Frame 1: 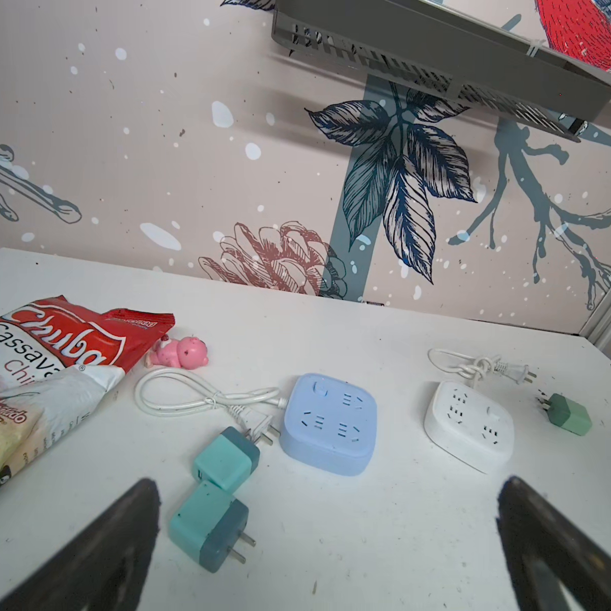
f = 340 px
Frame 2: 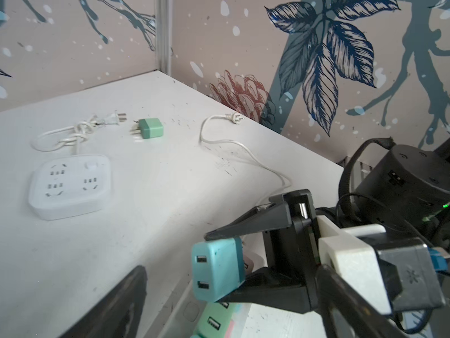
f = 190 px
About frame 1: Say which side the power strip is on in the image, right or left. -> right
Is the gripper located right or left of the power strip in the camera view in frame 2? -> right
